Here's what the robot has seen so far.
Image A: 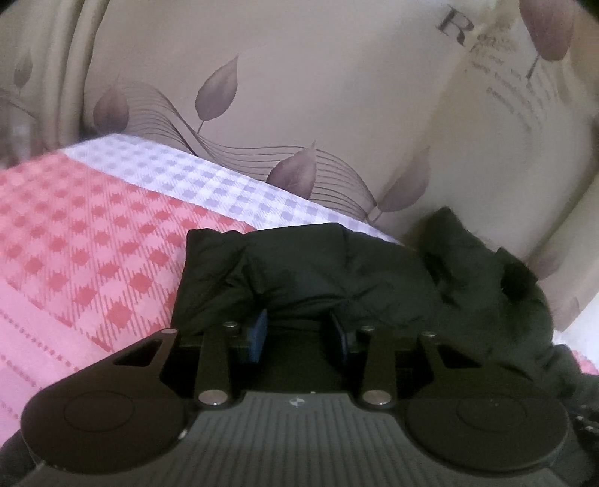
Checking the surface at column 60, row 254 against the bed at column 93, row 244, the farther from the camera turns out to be the bed at column 93, row 244.
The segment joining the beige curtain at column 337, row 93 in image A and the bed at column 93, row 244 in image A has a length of 0.265 m.
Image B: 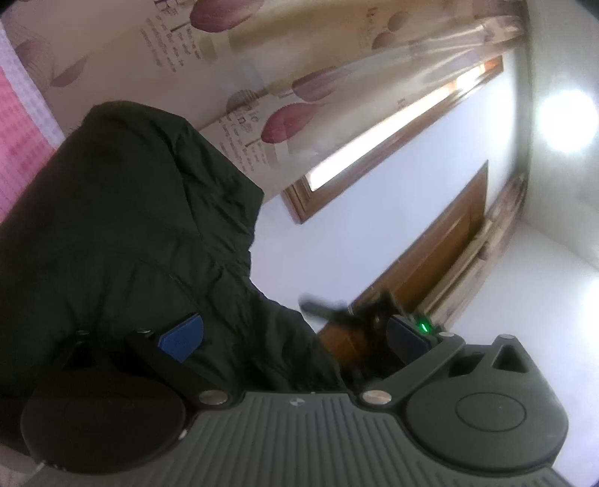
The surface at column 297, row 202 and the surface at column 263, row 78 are 0.325 m apart.
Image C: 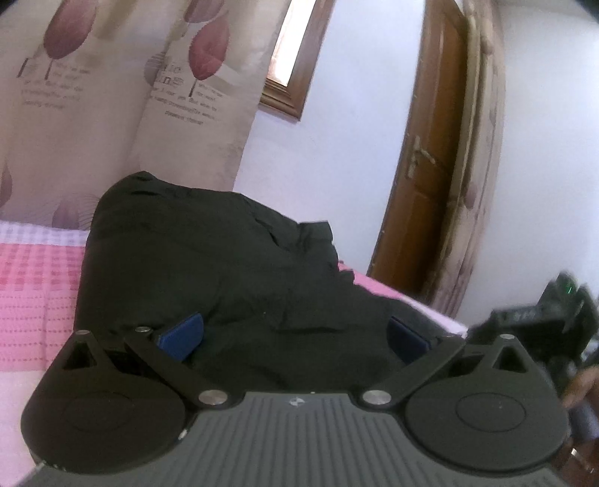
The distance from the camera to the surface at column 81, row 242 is 0.354 m.
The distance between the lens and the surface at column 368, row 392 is 0.063 m.
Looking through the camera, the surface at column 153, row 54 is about 0.357 m away.
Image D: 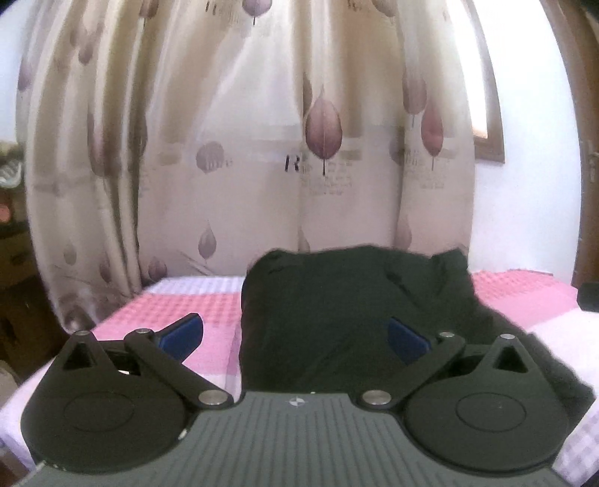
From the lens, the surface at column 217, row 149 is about 0.641 m away.
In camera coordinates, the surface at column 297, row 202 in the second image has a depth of 0.712 m.
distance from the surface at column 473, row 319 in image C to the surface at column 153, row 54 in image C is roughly 1.679 m
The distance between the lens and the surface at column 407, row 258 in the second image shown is 1.168 m.
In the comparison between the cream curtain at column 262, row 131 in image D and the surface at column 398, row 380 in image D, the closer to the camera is the surface at column 398, row 380 in image D.
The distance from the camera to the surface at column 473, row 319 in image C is 1.272 m.
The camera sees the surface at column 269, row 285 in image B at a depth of 0.802 m.
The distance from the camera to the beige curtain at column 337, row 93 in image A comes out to 0.260 m.
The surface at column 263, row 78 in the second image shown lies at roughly 0.486 m from the camera.
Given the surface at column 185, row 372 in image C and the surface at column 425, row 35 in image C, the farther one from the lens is the surface at column 425, row 35 in image C.
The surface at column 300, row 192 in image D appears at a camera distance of 0.643 m.
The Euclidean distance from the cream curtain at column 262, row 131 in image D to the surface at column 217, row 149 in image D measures 0.120 m.
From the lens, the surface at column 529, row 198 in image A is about 0.248 m away.
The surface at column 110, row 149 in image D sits 0.568 m from the camera.
